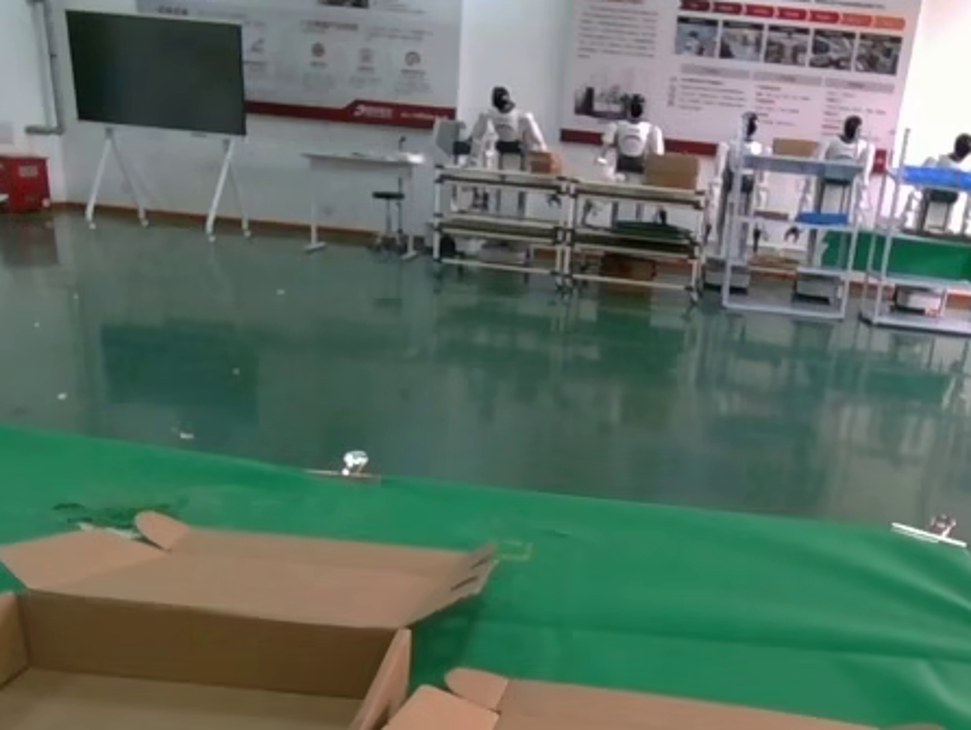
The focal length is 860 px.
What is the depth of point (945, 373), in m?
4.779
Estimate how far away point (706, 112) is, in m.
5.986
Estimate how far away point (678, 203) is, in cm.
551.1
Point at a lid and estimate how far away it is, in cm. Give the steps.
Location: (231, 572)
Edge pixels: (8, 544), (475, 593)
Size in pixels = sqrt((475 - 8)^2 + (593 - 544)^2) = 470 px
Physical size: about 31.6 cm
Depth = focal length * physical size / size in pixels = 860 * 31.6 / 470 = 57.8 cm
